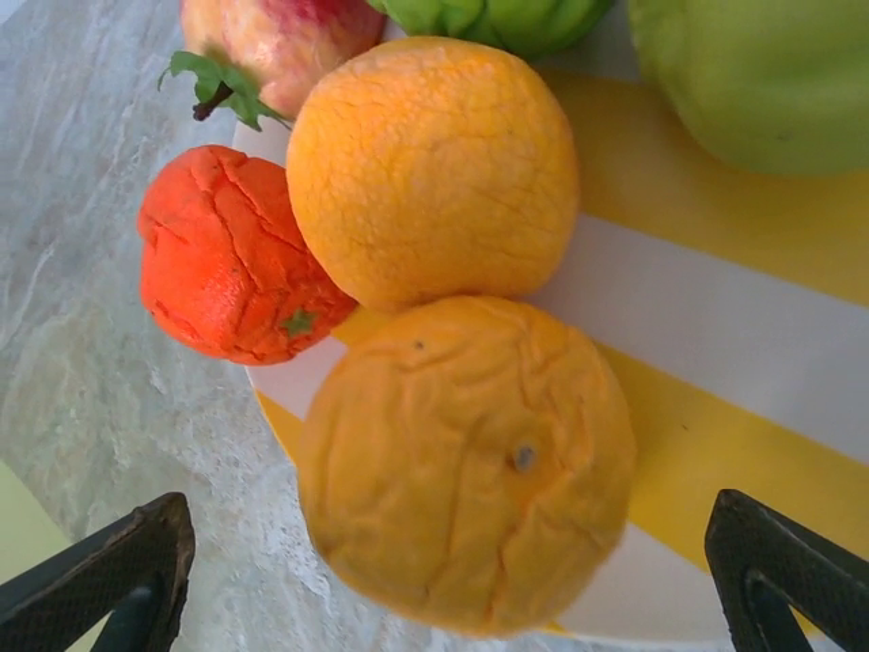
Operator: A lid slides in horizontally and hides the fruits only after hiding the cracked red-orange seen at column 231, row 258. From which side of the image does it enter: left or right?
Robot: left
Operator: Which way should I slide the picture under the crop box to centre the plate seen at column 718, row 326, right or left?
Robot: left
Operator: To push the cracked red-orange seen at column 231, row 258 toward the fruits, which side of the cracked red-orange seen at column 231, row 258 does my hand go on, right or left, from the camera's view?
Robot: left
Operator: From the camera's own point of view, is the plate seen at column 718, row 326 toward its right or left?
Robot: right
